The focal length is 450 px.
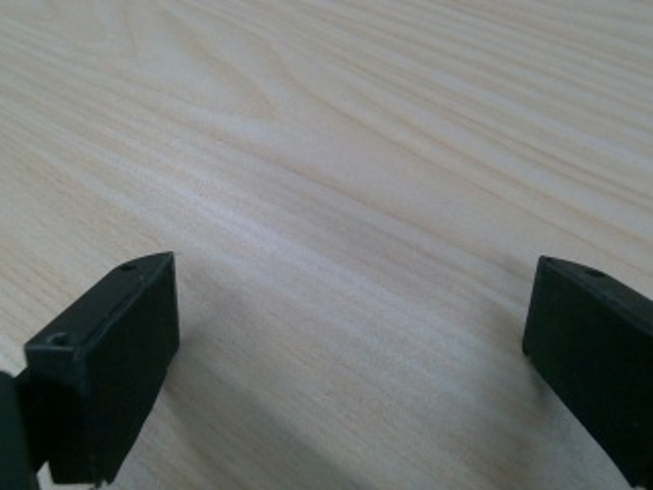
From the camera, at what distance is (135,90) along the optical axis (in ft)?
0.457

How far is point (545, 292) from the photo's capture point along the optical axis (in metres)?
0.082

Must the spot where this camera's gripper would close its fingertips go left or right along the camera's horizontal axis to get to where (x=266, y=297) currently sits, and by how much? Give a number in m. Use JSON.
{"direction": "left", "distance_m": 0.019}

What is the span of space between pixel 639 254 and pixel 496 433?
6.3cm

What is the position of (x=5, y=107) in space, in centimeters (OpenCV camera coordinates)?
(-10.1, -4.3, 13.4)

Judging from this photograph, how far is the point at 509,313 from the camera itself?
0.355 ft

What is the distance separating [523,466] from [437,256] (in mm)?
50

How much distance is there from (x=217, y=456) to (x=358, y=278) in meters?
0.051

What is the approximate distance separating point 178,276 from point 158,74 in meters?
0.075

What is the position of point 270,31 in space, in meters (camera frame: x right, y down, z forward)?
(-0.020, -0.076, 0.156)

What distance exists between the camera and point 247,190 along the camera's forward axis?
0.401ft

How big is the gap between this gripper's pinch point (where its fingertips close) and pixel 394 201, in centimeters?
2.6

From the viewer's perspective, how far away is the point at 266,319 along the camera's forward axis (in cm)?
10.5

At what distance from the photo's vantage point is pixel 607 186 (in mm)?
128

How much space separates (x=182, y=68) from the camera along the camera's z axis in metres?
0.145

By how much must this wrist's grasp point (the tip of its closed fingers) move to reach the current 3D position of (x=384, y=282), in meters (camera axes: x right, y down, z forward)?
(0.010, 0.003, -0.002)

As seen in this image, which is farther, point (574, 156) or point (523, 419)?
point (574, 156)

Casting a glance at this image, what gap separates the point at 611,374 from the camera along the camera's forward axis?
67 millimetres

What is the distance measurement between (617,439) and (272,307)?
0.228ft

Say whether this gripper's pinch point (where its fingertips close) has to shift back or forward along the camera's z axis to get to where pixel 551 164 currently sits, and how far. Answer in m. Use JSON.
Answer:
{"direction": "forward", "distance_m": 0.019}

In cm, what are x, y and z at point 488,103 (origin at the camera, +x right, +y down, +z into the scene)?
(5.1, -4.5, 14.2)

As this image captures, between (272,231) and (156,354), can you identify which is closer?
(156,354)

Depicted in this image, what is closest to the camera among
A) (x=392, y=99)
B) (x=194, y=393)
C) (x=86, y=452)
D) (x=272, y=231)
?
(x=86, y=452)

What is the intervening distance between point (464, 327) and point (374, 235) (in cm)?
3.2

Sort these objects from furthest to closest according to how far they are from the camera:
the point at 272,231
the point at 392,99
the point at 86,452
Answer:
the point at 392,99, the point at 272,231, the point at 86,452

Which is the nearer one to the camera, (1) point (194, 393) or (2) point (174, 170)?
(1) point (194, 393)

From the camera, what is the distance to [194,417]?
0.093m
